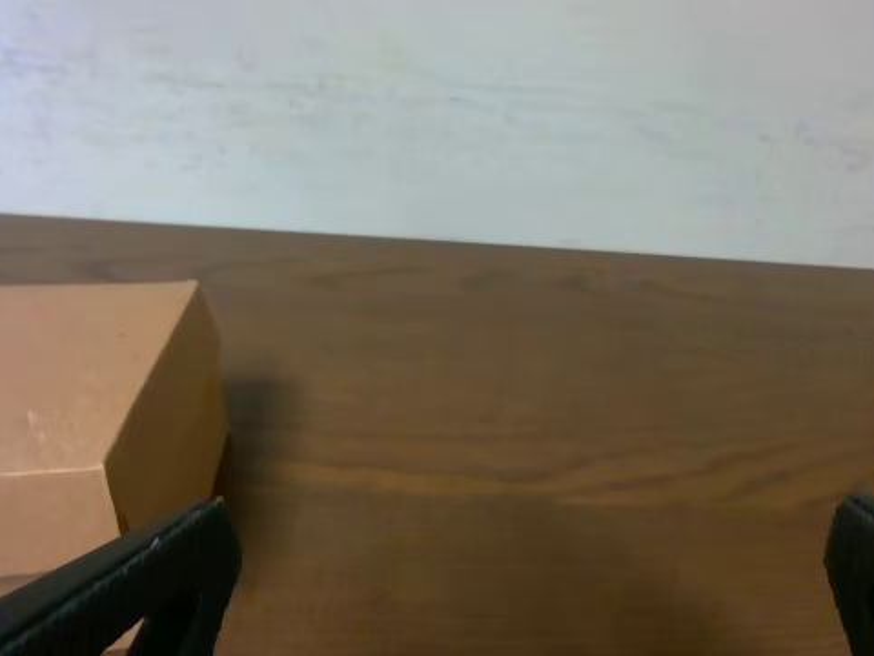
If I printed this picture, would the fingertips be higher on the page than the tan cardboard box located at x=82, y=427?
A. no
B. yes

A

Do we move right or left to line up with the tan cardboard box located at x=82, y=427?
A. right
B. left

B

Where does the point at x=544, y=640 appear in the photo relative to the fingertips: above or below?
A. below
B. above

A

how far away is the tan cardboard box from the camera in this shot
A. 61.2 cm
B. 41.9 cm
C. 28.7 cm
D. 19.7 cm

D

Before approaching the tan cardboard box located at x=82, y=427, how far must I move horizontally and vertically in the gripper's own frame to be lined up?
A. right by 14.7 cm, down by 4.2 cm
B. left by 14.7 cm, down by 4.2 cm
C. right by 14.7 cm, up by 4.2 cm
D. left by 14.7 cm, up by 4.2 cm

B

